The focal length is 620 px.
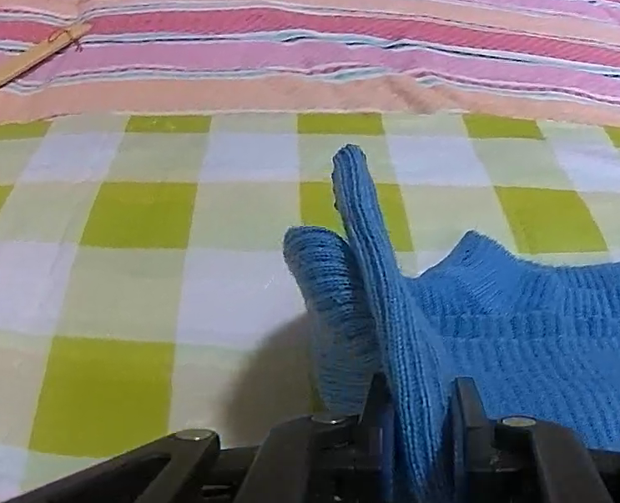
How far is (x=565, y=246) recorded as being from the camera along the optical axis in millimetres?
311

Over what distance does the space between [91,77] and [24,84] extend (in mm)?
59

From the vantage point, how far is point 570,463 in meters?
0.081

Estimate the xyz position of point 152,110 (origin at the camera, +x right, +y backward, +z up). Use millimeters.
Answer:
(-107, -399, 92)

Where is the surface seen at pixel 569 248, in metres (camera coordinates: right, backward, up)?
(0.137, -0.310, 0.001)

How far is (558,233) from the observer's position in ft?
1.045

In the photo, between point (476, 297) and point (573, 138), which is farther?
point (573, 138)

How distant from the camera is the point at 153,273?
0.928 feet

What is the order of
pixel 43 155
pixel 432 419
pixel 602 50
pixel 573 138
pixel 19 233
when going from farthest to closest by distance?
pixel 602 50 > pixel 573 138 > pixel 43 155 > pixel 19 233 > pixel 432 419

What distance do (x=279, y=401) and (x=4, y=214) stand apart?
185 mm

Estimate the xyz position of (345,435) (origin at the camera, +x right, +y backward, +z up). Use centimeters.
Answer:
(0.6, -10.5, -3.2)

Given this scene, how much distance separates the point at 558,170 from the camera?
364mm

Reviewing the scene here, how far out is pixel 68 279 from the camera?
0.275 metres

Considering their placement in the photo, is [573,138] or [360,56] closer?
[573,138]

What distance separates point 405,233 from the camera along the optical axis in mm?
314

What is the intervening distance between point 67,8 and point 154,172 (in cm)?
31.6

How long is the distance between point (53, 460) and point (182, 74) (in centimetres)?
30.9

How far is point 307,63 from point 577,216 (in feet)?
0.780

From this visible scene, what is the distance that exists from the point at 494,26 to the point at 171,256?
1.361ft

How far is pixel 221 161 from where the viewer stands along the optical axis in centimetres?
35.5

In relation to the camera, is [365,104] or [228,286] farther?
[365,104]

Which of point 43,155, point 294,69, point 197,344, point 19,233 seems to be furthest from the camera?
point 294,69

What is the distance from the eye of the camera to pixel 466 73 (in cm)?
46.5
